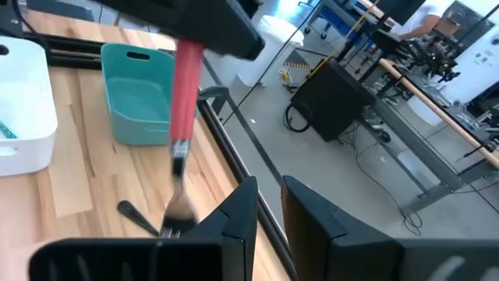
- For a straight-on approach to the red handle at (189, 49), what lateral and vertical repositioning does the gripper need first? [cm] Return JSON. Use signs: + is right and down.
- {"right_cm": -3.9, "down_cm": -5.5}
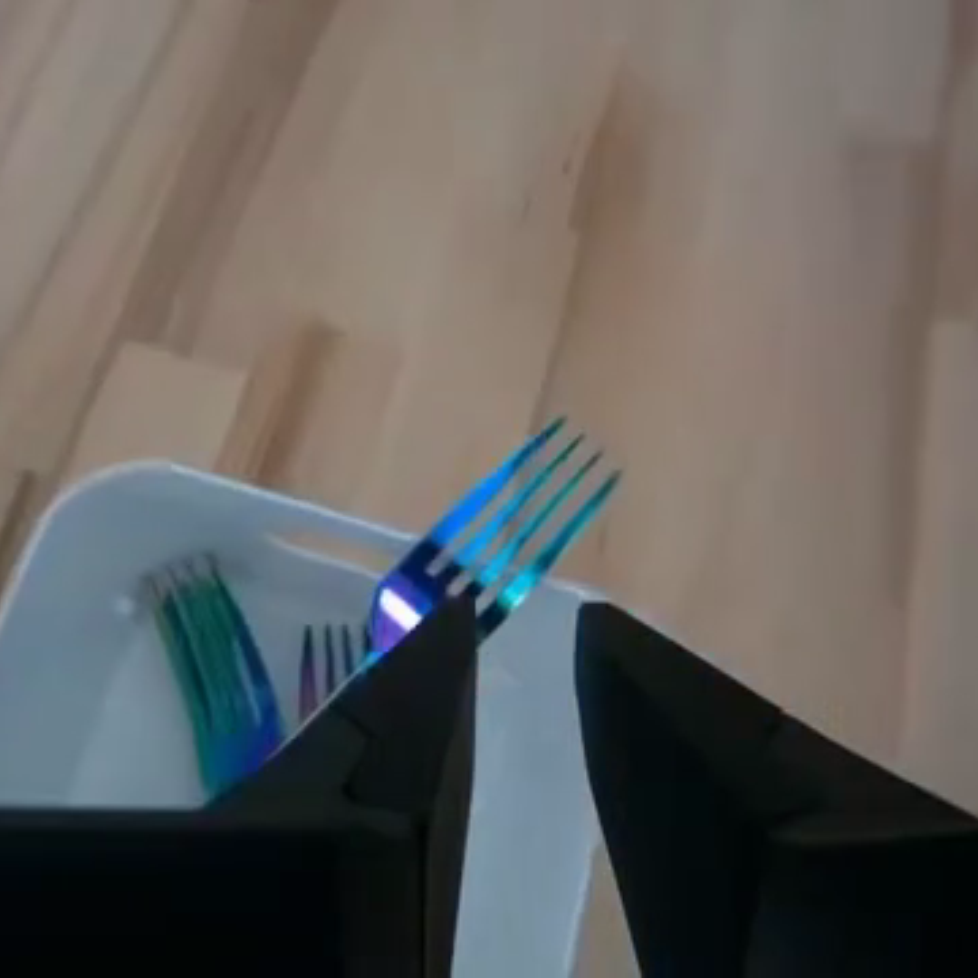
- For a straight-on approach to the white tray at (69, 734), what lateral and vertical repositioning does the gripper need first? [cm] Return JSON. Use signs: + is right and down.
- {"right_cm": -11.5, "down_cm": 8.4}
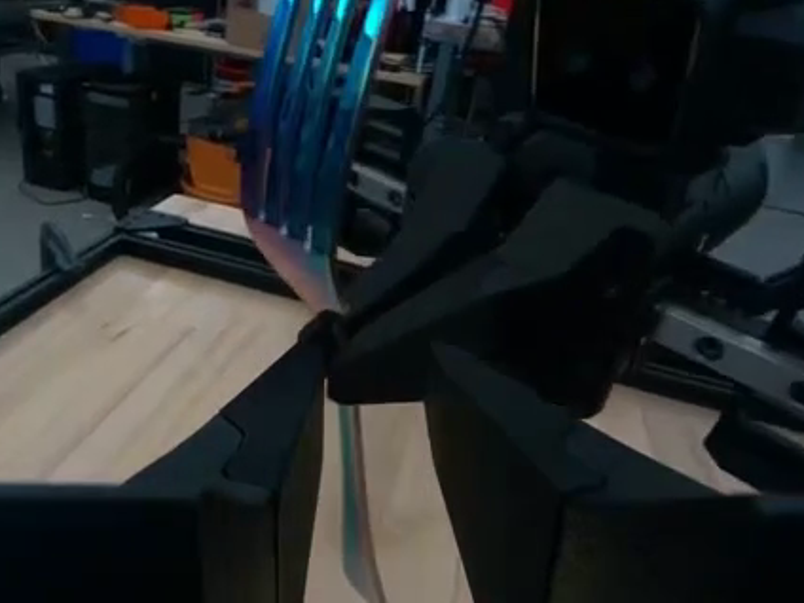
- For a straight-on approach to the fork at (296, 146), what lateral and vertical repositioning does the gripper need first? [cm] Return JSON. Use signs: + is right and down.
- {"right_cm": -1.5, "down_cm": -4.0}
